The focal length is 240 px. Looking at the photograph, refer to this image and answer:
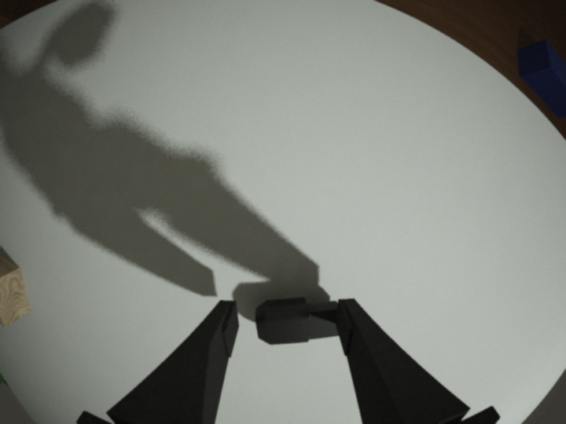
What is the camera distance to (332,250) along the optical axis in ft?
0.411

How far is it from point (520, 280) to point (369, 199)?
182mm

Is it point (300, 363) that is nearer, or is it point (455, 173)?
point (455, 173)

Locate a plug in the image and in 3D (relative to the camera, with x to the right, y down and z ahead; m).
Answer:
(295, 320), at (0.006, 0.055, 0.113)

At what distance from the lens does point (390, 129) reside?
114mm

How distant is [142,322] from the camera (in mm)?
134

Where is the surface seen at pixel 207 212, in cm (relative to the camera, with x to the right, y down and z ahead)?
(-3.9, 0.0, 12.1)

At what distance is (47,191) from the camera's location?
0.116 metres

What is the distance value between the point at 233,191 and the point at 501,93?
19.7cm

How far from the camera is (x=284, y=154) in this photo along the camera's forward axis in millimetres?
116

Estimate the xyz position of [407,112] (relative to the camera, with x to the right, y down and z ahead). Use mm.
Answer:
(68, -54, 113)

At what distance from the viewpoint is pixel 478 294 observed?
5.30 inches

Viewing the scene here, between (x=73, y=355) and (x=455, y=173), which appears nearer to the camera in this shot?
(x=455, y=173)

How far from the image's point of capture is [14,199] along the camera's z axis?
116 millimetres

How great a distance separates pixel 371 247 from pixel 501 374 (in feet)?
0.953

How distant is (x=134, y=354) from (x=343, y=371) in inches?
6.26

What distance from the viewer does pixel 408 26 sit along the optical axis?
102 millimetres
